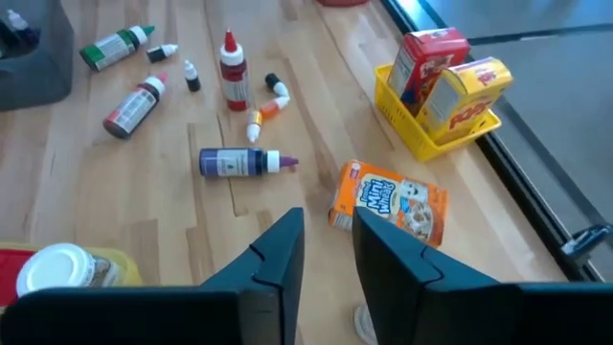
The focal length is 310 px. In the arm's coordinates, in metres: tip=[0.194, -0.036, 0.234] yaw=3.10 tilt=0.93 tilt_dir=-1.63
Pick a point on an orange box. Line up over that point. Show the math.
Orange box: pixel (392, 203)
Where the gripper would land: (308, 319)
Error right in the image ≈ 0.091 m
Error up in the image ≈ 0.114 m
Image right, in the arm's axes = (cos(yaw), sin(yaw)) = (cos(3.10), sin(3.10)) = (-0.999, 0.042)
Image up, in the arm's axes = (-sin(yaw), cos(yaw)) = (-0.042, -0.999)
Move = error right × image right + error up × image up = 0.091 × (-0.999, 0.042) + 0.114 × (-0.042, -0.999) = (-0.096, -0.110) m
New position = tip + move = (0.194, -0.036) + (-0.096, -0.110) = (0.098, -0.146) m
Distance to move = √((-0.096)² + (-0.110)²) = 0.146 m
Lined up already (within 0.02 m)? 0.146 ≥ 0.02, so no
